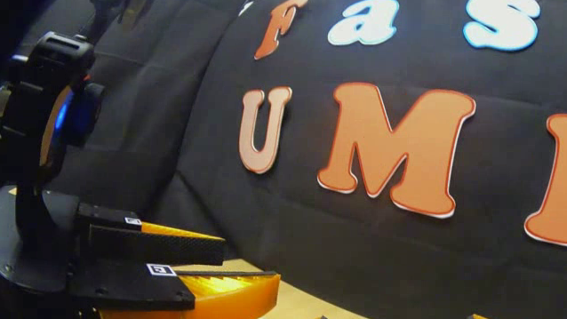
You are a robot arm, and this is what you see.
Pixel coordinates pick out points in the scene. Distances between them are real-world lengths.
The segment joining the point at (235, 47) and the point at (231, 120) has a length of 41.5 cm.
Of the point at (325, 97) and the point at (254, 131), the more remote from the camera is the point at (254, 131).
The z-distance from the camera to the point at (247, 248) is 96.2 cm.
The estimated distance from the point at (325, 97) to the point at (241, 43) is 65.0 cm.
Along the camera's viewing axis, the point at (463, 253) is 46.9 cm out.
